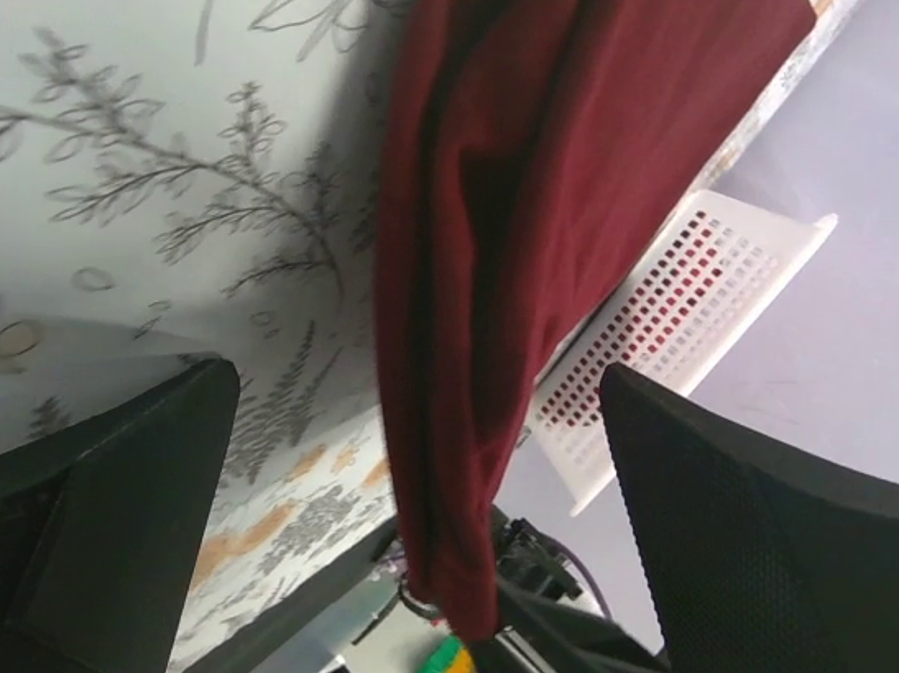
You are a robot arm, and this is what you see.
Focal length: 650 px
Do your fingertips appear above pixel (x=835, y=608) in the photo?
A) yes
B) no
A
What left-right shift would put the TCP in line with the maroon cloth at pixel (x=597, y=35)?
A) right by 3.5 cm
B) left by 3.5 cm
A
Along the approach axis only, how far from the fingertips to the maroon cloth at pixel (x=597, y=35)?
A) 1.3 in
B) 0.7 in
A
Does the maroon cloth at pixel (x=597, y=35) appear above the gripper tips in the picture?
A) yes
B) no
A
